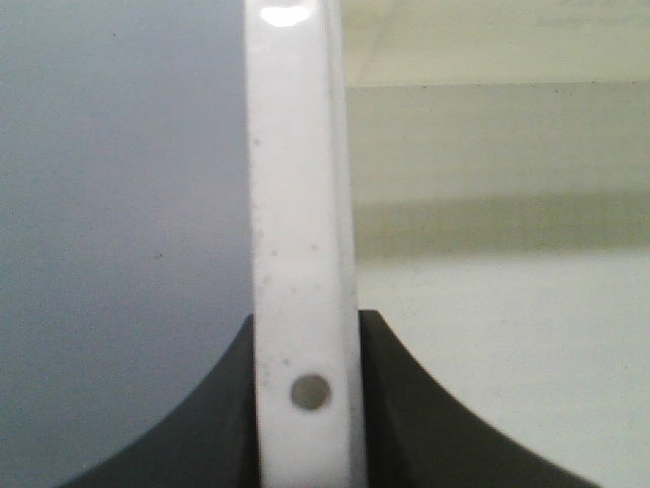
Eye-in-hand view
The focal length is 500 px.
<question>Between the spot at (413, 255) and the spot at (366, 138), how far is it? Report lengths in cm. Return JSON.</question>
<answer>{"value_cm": 7.8}</answer>
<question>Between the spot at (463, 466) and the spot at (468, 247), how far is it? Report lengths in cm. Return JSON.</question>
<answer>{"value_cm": 24.8}</answer>
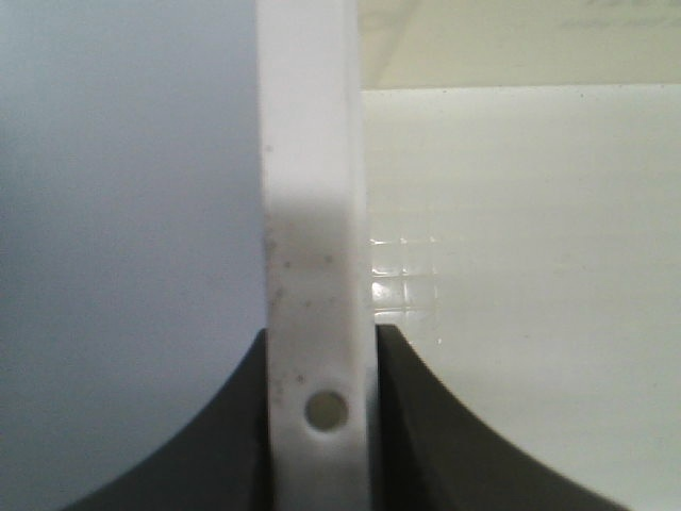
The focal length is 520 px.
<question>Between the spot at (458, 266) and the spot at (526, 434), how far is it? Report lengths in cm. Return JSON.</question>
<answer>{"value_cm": 9.5}</answer>
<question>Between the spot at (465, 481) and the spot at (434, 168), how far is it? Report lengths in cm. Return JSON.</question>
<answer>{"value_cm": 25.4}</answer>
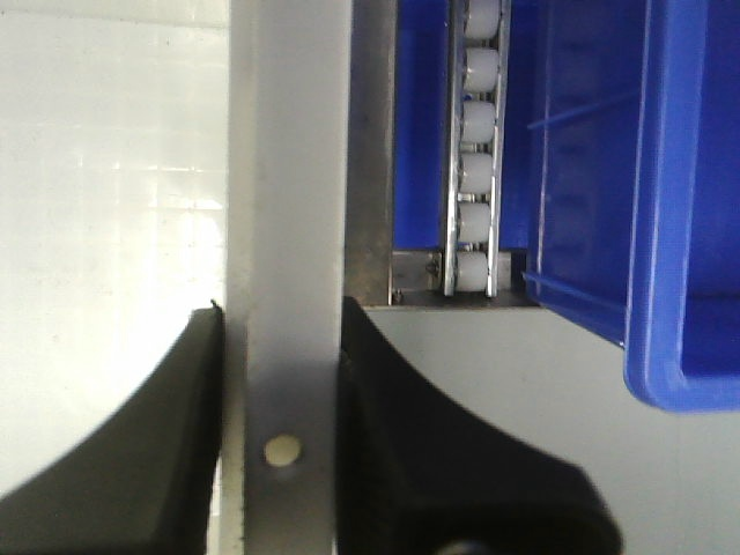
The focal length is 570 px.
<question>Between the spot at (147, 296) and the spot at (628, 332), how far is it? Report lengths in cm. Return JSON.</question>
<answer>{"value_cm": 22.4}</answer>
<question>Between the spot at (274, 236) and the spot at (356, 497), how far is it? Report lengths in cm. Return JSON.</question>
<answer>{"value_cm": 4.2}</answer>
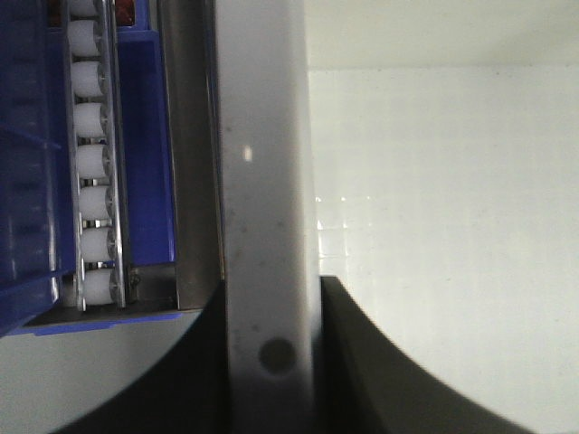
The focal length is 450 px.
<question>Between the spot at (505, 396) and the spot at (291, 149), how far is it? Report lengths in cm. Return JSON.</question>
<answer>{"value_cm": 30.3}</answer>
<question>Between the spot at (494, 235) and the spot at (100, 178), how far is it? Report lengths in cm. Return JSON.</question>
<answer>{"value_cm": 30.6}</answer>
